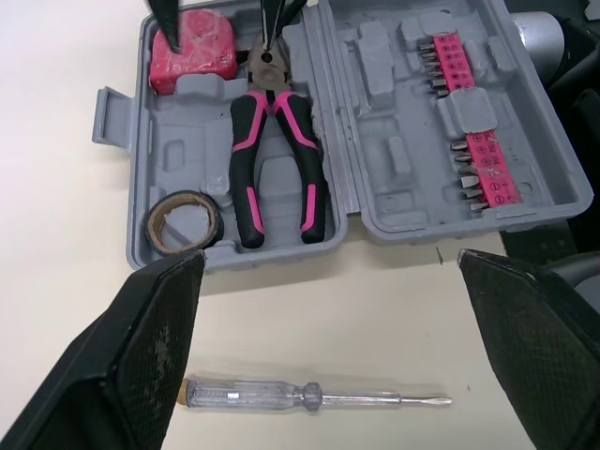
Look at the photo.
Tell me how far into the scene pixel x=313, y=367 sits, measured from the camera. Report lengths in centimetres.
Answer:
That's 19.0 centimetres.
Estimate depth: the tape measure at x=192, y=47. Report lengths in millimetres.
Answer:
Roughly 250 millimetres from the viewpoint.
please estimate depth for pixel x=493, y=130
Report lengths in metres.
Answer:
The depth is 0.210 metres.
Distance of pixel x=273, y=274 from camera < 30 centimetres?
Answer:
yep
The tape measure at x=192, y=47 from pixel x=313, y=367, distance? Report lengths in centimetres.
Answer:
I get 21.9 centimetres.
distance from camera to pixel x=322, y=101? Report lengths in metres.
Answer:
I'd estimate 0.226 metres.
